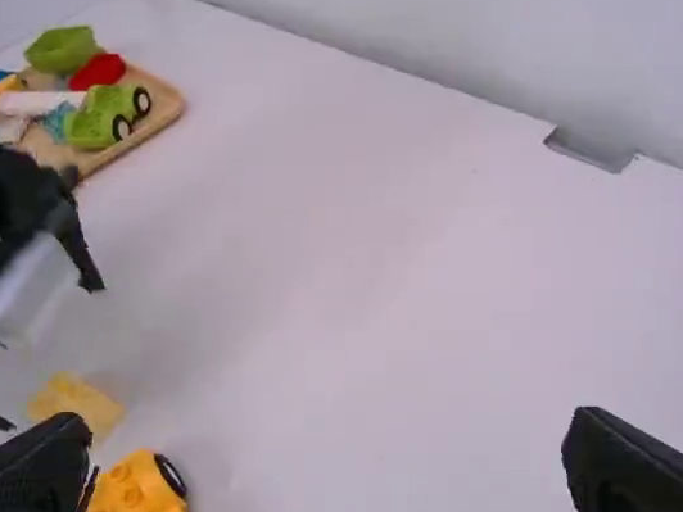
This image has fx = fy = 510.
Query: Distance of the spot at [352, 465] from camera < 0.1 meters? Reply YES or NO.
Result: NO
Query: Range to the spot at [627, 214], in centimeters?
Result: 36.5 centimeters
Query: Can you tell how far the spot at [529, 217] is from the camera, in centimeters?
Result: 37.5 centimeters
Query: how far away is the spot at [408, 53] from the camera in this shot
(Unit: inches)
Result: 21.1 inches
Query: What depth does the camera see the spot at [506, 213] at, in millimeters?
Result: 381 millimeters
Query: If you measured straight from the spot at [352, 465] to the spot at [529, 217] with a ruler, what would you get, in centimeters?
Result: 21.9 centimeters
